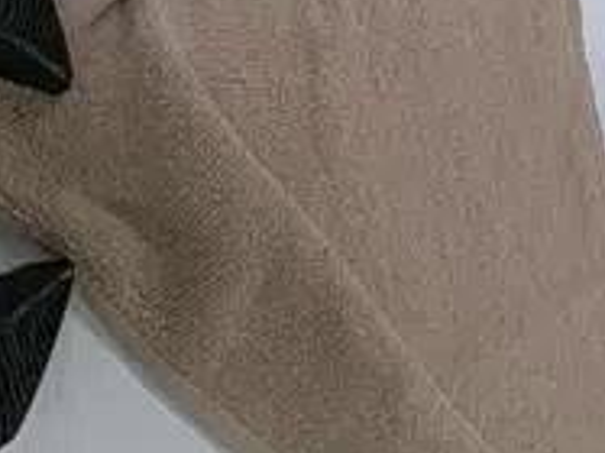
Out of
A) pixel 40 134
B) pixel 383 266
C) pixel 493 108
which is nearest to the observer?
pixel 40 134

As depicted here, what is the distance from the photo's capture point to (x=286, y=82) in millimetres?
250

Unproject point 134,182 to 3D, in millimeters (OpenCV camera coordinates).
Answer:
(-51, -14, 214)

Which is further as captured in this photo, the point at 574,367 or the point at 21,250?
the point at 574,367

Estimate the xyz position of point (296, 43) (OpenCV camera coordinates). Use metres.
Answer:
(-0.002, -0.067, 0.252)

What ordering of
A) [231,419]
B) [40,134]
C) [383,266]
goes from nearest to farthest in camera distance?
1. [40,134]
2. [231,419]
3. [383,266]

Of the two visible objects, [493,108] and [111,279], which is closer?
[111,279]

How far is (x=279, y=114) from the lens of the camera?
24.7cm

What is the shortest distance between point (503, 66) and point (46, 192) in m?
0.217

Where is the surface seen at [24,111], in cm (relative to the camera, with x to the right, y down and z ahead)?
(-7.8, -3.3, 19.6)

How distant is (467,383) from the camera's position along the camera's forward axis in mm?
303

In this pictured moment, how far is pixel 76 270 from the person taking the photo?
20.8cm

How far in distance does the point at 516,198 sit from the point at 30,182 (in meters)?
0.219

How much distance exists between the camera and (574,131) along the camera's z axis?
0.354 meters

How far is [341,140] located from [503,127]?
99 mm

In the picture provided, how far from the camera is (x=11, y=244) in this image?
0.198 metres

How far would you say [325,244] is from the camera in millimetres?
253

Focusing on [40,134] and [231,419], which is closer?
[40,134]

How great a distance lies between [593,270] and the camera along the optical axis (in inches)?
14.18

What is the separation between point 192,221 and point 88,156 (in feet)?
0.125

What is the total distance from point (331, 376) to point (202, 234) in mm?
74

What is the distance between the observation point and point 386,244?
0.917 feet

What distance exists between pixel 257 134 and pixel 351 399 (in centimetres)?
10.3
